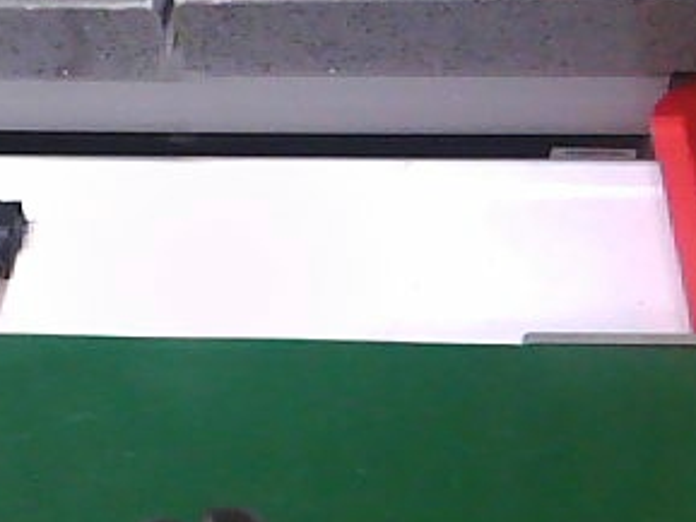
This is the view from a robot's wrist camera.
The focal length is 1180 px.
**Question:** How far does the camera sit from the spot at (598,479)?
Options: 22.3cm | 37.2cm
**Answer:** 37.2cm

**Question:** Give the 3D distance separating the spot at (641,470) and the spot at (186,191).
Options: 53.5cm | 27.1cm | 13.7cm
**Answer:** 27.1cm

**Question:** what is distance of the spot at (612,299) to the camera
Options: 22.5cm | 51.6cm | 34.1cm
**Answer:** 51.6cm

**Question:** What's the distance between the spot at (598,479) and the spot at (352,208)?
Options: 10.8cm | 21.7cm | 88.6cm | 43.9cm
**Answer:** 21.7cm

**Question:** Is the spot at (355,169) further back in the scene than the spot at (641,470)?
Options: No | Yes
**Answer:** Yes

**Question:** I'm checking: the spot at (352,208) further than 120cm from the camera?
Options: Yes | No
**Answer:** No

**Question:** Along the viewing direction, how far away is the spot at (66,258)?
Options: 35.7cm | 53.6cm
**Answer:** 53.6cm

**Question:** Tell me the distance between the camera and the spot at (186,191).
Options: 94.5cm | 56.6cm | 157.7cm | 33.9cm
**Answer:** 56.6cm

